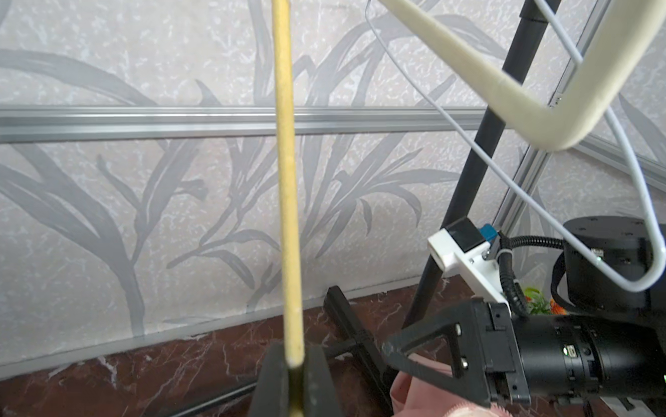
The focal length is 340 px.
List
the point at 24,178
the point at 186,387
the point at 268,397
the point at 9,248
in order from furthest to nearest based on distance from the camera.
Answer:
1. the point at 186,387
2. the point at 9,248
3. the point at 24,178
4. the point at 268,397

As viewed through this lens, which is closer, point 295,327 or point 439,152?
point 295,327

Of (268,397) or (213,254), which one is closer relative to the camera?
(268,397)

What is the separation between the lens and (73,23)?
1.083ft

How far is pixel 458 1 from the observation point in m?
0.512

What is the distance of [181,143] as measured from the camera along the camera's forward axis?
454 mm

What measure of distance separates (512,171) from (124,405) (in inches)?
33.37

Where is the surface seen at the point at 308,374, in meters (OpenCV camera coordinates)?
(-0.006, 0.036, 0.084)

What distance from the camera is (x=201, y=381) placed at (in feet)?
1.825

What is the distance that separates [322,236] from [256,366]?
0.242 metres

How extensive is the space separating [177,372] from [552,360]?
524mm

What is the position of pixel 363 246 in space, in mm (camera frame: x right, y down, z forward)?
(60, 71, 736)

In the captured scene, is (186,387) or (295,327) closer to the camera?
(295,327)

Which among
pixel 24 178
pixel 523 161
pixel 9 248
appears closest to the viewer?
pixel 24 178

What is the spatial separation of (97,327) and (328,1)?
61.3 cm

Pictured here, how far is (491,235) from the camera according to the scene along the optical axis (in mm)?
344

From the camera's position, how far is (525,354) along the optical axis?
0.288 metres

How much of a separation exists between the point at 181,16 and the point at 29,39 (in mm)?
160

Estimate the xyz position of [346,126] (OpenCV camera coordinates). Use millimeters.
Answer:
(18, -118, 505)

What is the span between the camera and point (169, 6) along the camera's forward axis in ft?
1.179

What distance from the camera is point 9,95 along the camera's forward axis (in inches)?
13.38

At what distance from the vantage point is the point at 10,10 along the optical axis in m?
0.302

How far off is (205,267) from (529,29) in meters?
0.552
